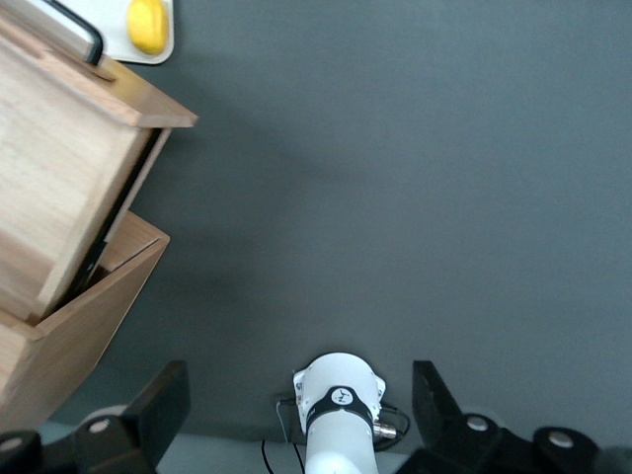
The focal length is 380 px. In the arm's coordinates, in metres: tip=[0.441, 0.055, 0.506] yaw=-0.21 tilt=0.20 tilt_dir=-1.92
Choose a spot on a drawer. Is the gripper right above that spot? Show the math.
Drawer: at (59, 168)
Spot straight below the gripper: (323, 170)
Error right in the picture ≈ -0.246 m
Error up in the picture ≈ 0.053 m
Picture right, in the arm's axes = (cos(yaw), sin(yaw)) = (cos(-0.21), sin(-0.21)) = (0.978, -0.208)
Picture up, in the arm's axes = (-sin(yaw), cos(yaw)) = (0.208, 0.978)
Move = error right · picture right + error up · picture up = -0.246 · (0.978, -0.208) + 0.053 · (0.208, 0.978) = (-0.230, 0.103) m
Target = tip + move = (0.441, 0.055) + (-0.230, 0.103) = (0.211, 0.158) m
Distance to move = √((-0.230)² + 0.103²) = 0.252 m
Lined up (within 0.02 m)? 0.252 ≥ 0.02, so no
